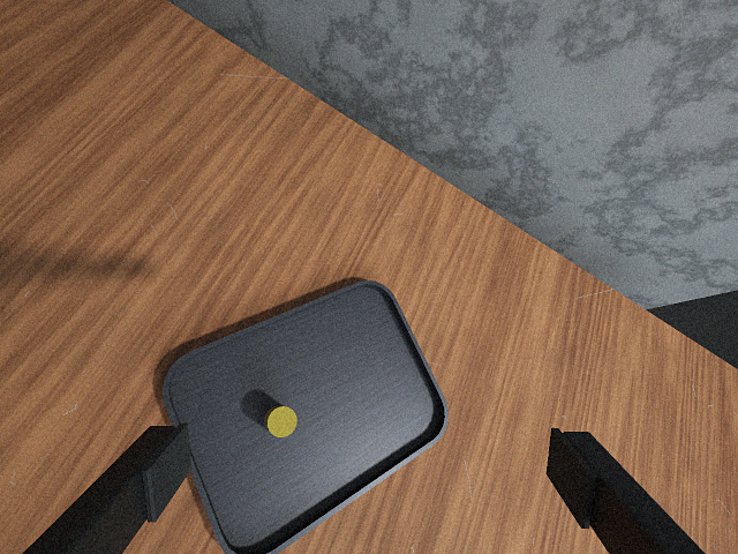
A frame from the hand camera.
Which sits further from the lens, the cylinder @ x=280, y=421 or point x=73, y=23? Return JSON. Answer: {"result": "point x=73, y=23"}
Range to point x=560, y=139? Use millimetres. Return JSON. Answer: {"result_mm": 435}
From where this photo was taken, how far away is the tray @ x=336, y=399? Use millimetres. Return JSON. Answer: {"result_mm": 256}
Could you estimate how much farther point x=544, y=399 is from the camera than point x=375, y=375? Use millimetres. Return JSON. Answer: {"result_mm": 46}
